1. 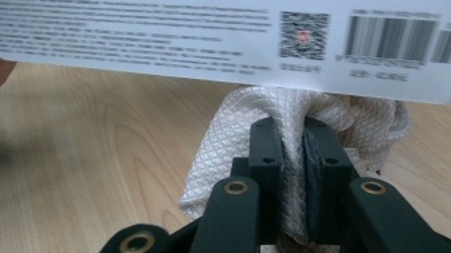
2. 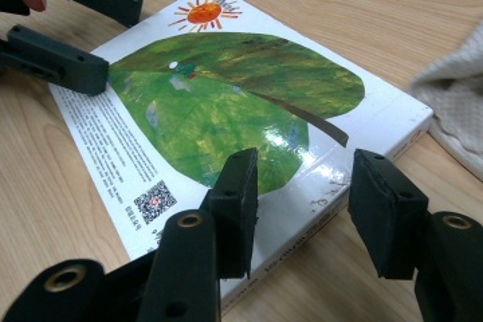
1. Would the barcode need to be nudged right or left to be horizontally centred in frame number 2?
Right.
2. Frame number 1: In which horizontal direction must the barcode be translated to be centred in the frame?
Left.
